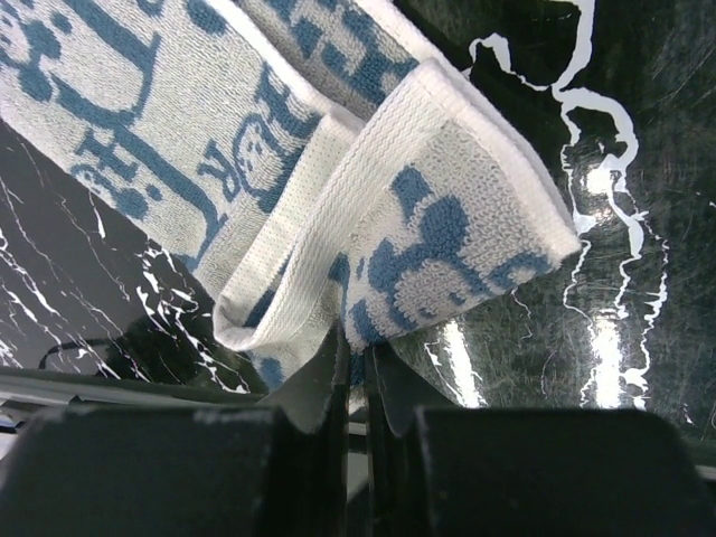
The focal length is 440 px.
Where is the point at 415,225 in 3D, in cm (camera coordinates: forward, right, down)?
(11.5, 1.4, -1.3)

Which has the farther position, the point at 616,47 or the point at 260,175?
the point at 260,175

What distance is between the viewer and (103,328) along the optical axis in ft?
0.964

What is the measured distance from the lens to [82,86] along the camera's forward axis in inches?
6.56

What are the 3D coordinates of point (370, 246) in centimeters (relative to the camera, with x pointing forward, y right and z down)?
(12.5, 0.2, -0.8)

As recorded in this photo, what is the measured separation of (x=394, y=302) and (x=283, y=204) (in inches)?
2.20

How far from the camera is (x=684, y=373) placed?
0.156m

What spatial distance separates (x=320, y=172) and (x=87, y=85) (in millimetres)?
103

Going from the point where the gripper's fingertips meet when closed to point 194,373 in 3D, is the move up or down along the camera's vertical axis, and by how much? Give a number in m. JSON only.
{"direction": "down", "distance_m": 0.046}

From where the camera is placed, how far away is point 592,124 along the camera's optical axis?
0.121 m

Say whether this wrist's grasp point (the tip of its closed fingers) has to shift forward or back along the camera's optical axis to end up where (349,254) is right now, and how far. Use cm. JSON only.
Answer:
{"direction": "back", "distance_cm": 1.8}

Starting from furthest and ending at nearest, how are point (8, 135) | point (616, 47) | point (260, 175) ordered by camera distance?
point (8, 135)
point (260, 175)
point (616, 47)

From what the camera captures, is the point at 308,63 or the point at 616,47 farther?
the point at 308,63

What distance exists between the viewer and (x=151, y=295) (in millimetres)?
250

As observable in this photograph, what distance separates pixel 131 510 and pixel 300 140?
4.97 inches

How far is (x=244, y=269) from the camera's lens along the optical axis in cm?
16.8

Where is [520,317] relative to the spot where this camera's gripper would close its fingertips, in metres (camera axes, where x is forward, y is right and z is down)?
(0.018, 0.062, -0.003)

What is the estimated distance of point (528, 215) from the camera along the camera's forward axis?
103 millimetres

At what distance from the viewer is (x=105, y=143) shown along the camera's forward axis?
178 millimetres

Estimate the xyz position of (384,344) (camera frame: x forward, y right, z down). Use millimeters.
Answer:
(121, 6, 19)

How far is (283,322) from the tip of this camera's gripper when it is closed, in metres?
0.025

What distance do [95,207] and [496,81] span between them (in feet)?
0.658

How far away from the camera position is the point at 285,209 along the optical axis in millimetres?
152

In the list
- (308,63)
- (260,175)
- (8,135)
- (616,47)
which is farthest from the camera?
(8,135)

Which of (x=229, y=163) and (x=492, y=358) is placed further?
(x=492, y=358)

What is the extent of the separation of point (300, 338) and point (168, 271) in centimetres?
10.9

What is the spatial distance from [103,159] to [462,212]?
156 millimetres
